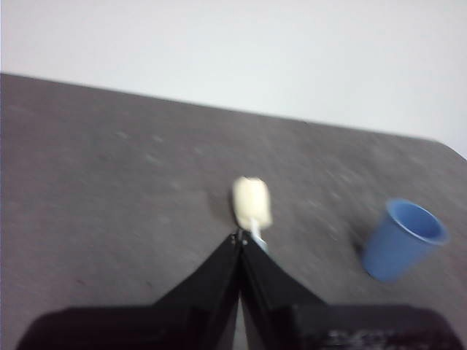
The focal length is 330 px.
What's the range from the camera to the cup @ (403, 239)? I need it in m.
0.434

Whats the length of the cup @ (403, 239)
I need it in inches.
4.8

